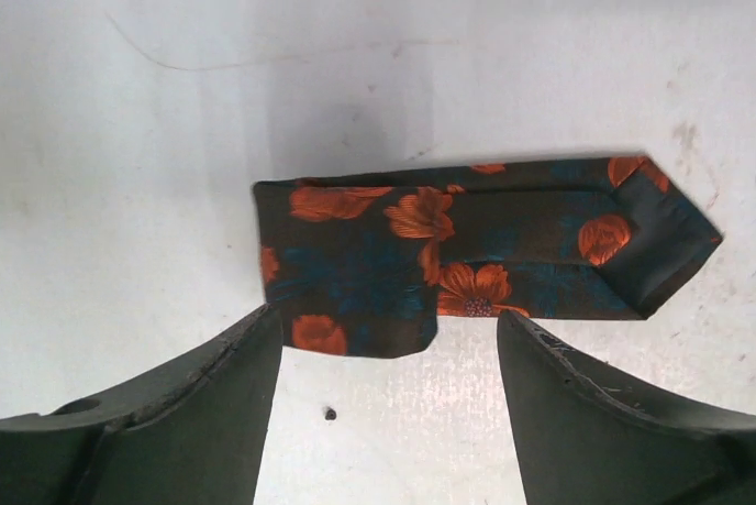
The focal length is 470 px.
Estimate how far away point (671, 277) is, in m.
0.219
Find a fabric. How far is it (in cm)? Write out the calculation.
Position in the image: (566, 239)
Opposite edges: (261, 274), (721, 239)
Size in the image = sqrt((721 - 261)^2 + (274 - 239)^2) = 461 px
True size ≈ 21.0 cm
Depth = focal length * true size / size in the image = 470 * 21.0 / 461 = 21.4 cm
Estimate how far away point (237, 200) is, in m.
0.236
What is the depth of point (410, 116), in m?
0.222
